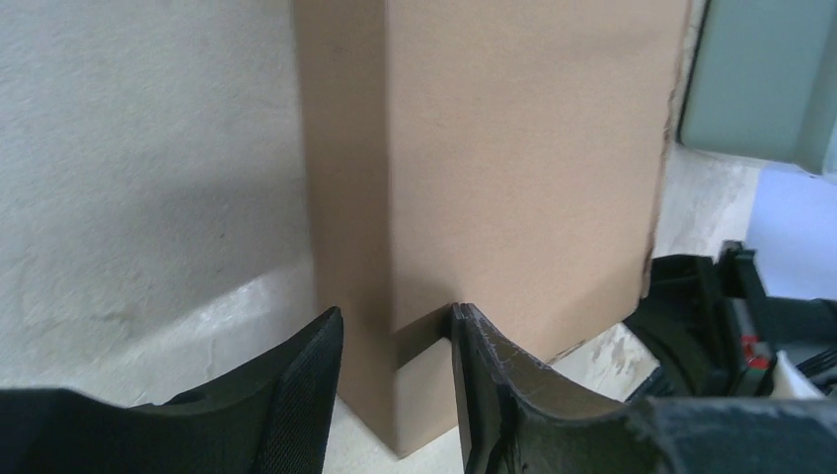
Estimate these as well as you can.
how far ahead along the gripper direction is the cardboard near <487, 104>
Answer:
The cardboard near <487, 104>: 1.6 in.
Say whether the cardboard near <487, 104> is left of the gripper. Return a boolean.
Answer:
False
